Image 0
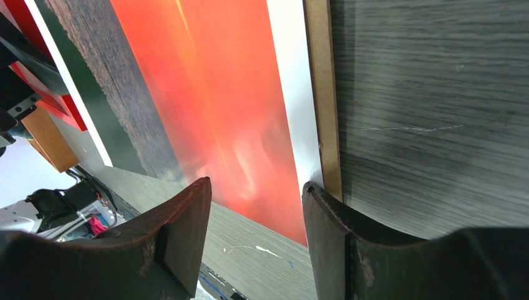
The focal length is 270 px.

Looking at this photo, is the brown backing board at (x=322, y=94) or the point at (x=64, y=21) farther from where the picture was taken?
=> point at (x=64, y=21)
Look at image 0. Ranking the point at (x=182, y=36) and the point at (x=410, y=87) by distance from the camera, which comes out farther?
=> point at (x=182, y=36)
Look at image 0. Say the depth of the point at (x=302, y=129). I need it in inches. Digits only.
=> 4.9
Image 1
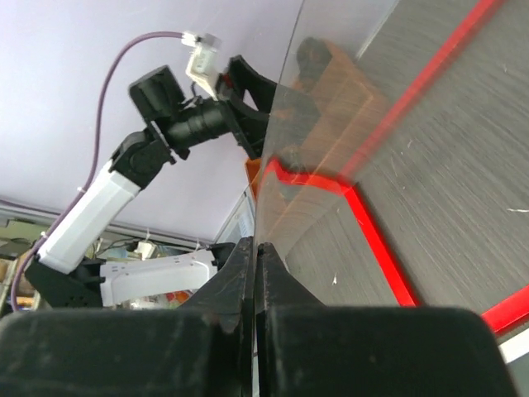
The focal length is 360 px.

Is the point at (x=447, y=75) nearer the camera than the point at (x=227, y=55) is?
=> yep
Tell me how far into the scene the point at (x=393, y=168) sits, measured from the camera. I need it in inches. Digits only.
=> 21.5
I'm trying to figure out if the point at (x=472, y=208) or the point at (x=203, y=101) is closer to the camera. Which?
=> point at (x=472, y=208)
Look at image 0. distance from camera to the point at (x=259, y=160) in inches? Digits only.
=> 6.5
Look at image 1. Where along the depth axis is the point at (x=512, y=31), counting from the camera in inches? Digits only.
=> 17.1
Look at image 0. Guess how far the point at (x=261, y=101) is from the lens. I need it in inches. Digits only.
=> 5.3
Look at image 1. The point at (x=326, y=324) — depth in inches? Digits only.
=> 1.3
